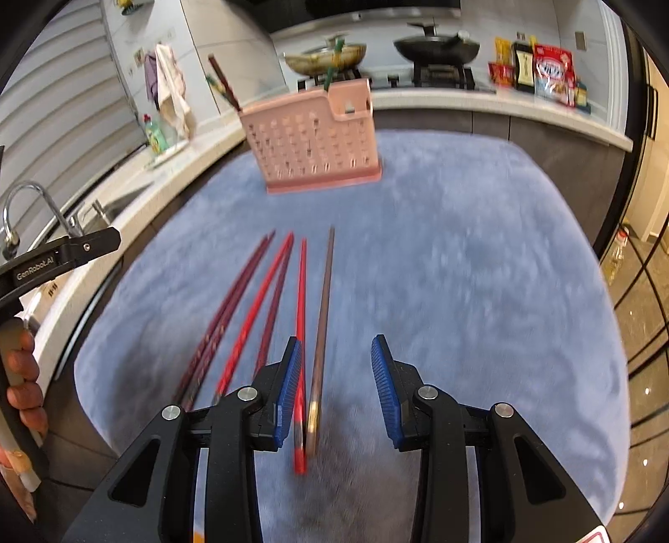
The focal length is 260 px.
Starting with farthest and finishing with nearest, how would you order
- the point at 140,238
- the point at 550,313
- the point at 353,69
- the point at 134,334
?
the point at 353,69
the point at 140,238
the point at 134,334
the point at 550,313

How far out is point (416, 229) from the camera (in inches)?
10.70

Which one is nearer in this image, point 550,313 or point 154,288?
point 550,313

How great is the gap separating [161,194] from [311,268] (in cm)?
43.8

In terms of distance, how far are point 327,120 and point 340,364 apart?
289 millimetres

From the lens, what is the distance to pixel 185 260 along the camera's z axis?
0.33m

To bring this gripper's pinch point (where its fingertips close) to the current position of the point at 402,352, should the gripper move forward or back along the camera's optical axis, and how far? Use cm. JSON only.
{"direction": "forward", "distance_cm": 6.0}

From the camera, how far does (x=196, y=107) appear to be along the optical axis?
694mm

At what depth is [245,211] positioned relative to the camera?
1.228 ft

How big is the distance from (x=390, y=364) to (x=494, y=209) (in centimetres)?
27.5

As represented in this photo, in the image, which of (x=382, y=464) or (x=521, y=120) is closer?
(x=382, y=464)

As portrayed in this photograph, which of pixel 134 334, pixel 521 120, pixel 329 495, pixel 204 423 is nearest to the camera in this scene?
pixel 204 423

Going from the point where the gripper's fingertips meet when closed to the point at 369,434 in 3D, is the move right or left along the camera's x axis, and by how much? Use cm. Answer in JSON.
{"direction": "right", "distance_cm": 2.2}

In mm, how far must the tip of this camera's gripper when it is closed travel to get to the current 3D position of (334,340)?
79

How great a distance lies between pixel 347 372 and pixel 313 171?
0.29 metres

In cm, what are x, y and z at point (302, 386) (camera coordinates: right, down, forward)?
(-2.5, 8.0, 18.3)

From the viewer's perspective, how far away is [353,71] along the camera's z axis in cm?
78.9

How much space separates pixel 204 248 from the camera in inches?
13.15

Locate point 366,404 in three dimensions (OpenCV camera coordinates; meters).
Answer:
(0.022, 0.088, 0.169)

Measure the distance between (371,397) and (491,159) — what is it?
0.42 meters

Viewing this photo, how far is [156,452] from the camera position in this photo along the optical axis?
49 millimetres

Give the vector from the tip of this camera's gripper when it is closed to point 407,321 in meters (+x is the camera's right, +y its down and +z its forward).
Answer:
(0.057, -0.003, 0.076)

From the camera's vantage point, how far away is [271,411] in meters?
0.07

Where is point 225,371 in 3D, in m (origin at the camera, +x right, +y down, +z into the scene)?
(-0.096, 0.078, 0.200)

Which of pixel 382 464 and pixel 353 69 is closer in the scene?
pixel 382 464

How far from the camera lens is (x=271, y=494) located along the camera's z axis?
0.13 m

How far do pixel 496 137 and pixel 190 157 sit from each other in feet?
2.86
